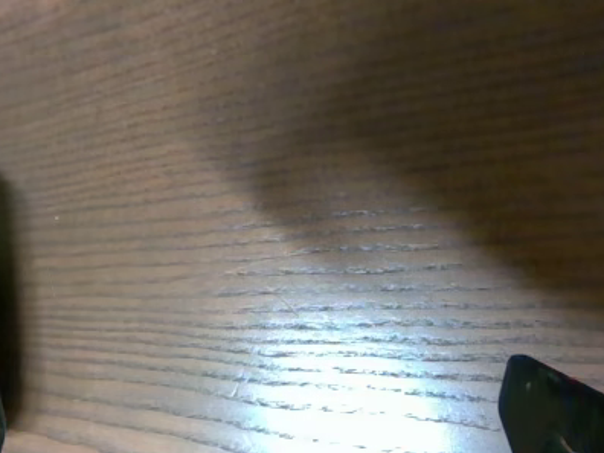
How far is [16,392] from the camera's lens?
194mm

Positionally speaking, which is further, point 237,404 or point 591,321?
point 237,404

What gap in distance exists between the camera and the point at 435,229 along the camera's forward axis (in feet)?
0.46

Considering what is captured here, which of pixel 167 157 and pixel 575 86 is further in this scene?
pixel 167 157

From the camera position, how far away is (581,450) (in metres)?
0.08

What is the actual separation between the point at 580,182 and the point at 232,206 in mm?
94

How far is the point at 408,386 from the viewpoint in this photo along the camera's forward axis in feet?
0.48

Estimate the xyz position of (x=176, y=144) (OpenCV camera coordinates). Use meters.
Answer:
(-0.042, -0.027, 0.161)

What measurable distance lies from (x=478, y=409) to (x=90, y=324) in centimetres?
13.4

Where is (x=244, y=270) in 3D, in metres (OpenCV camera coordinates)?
(-0.019, 0.014, 0.158)

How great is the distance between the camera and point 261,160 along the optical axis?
15.3 centimetres

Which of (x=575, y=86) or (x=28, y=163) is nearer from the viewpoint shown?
(x=575, y=86)

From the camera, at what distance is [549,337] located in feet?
0.44

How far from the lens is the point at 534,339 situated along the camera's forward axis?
13.6cm

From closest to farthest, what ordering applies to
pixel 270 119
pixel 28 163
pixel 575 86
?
1. pixel 575 86
2. pixel 270 119
3. pixel 28 163

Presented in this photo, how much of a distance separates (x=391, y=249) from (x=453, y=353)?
0.108ft

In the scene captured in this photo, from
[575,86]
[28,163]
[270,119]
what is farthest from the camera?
[28,163]

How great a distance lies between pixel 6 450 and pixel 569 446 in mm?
216

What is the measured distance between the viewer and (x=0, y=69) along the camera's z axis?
0.18 m

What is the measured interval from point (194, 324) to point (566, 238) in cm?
11.1

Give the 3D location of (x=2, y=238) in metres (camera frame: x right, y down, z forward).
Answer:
(-0.123, 0.005, 0.189)

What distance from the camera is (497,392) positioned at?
0.458ft

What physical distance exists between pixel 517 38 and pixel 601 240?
0.05 m
